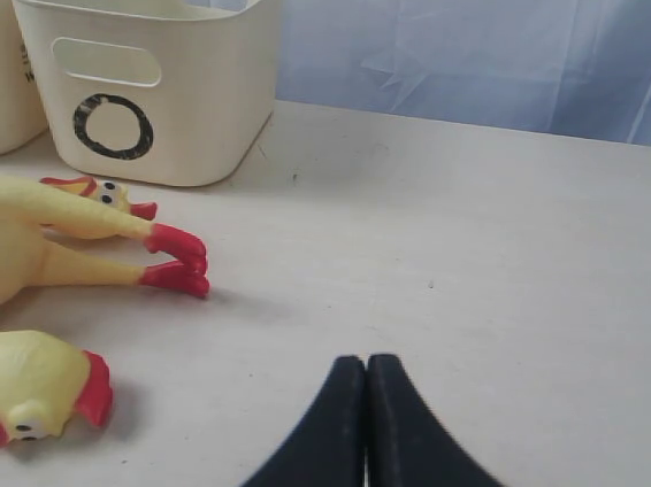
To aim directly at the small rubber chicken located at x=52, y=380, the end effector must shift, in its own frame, down.
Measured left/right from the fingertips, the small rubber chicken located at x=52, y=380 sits 15.0 centimetres to the left.
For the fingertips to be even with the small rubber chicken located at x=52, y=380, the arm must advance 13.7 centimetres.
